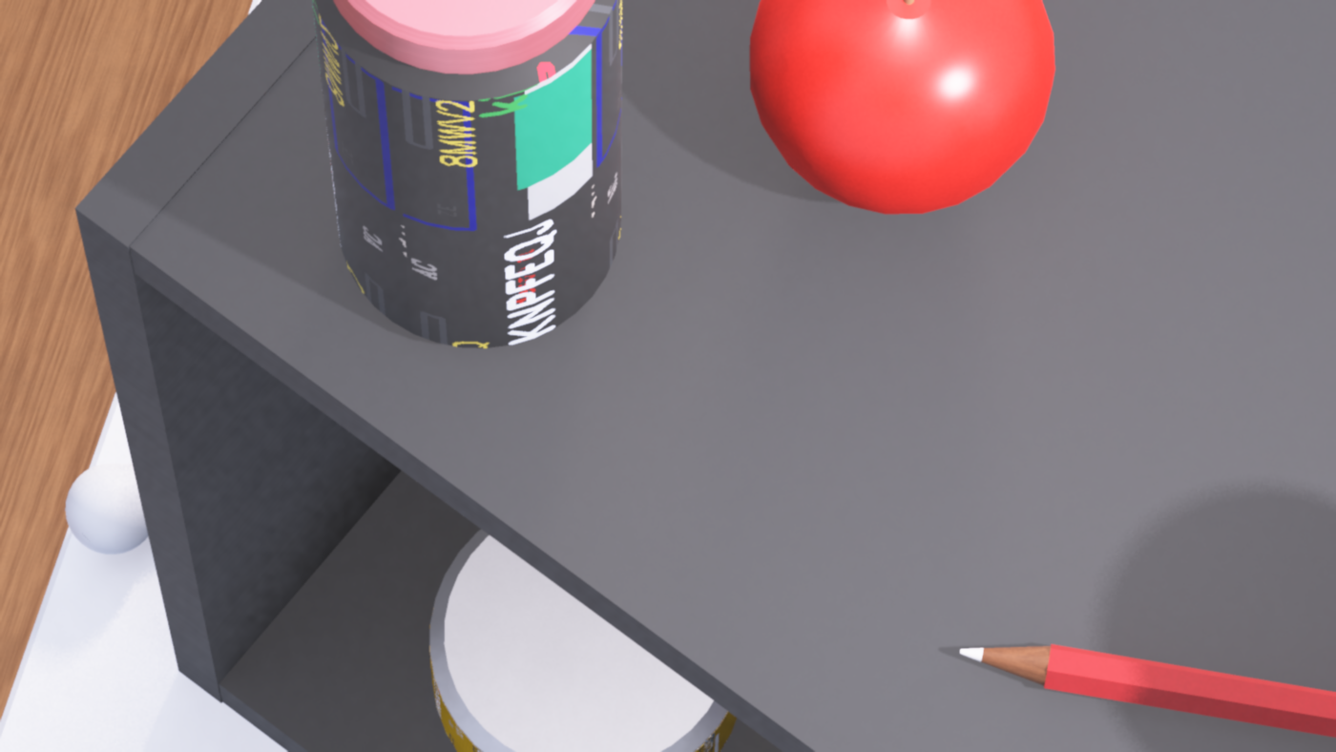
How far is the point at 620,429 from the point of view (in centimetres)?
119.5

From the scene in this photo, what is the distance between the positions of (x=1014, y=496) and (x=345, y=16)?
205mm

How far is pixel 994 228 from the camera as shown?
3.984 ft

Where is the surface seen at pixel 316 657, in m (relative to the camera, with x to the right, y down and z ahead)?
(-0.096, 0.077, 1.490)

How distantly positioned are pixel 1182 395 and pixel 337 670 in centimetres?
36.1

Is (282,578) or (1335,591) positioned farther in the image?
(282,578)

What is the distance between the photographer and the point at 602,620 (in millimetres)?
1457

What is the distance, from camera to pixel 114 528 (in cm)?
149.7

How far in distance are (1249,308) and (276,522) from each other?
332 mm

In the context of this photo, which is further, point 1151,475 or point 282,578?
point 282,578

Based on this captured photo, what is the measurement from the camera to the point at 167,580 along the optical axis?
1.43 m

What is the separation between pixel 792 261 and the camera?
1.21 meters

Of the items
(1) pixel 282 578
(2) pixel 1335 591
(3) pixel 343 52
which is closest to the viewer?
(3) pixel 343 52

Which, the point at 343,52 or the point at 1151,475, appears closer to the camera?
the point at 343,52

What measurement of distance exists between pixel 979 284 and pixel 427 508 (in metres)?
0.33

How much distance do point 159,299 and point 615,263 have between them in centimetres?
11.2

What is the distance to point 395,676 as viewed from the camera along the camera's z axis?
4.882 feet

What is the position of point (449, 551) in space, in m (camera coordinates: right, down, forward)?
(-0.060, 0.048, 1.502)

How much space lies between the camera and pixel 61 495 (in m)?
2.43

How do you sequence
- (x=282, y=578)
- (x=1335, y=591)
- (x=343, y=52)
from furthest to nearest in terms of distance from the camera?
1. (x=282, y=578)
2. (x=1335, y=591)
3. (x=343, y=52)

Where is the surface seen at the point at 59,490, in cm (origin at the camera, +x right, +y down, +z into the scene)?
(-27.1, 5.1, 243.2)

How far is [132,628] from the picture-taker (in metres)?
1.51

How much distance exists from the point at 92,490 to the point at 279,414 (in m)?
0.13
